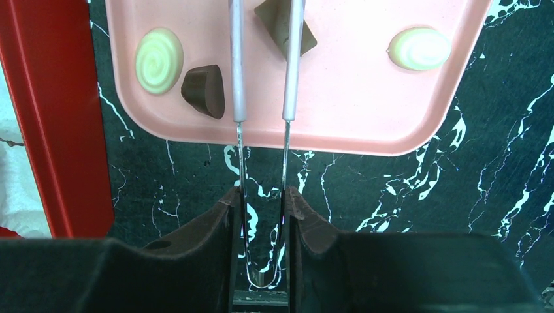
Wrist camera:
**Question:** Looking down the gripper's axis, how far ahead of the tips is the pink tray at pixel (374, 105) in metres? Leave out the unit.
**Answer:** 0.078

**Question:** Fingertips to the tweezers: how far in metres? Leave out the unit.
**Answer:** 0.163

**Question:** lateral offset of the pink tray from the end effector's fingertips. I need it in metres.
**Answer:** right: 0.079

